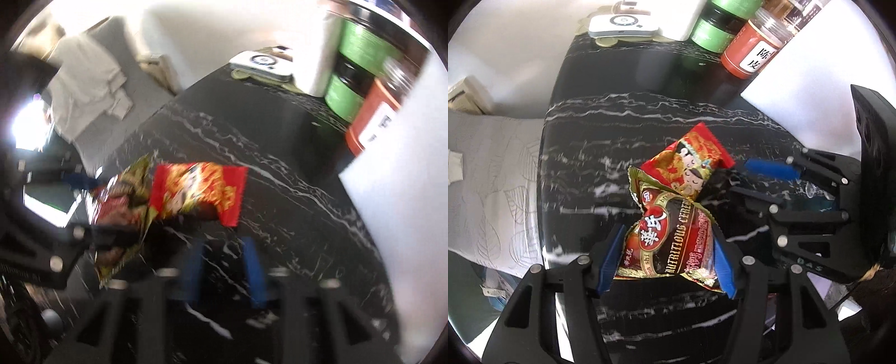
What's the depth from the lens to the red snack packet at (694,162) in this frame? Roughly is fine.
14 cm from the camera.
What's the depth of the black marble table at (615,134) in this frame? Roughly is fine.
16 cm from the camera.
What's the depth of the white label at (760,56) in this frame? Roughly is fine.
16 cm from the camera.
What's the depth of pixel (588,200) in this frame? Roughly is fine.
14 cm from the camera.
